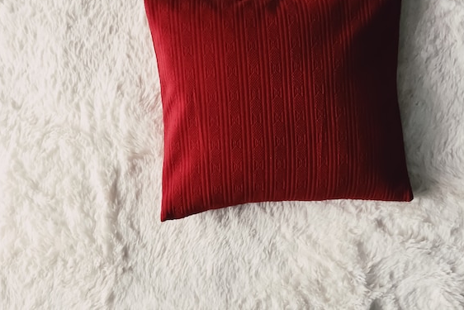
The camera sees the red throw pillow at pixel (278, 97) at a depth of 122 cm.
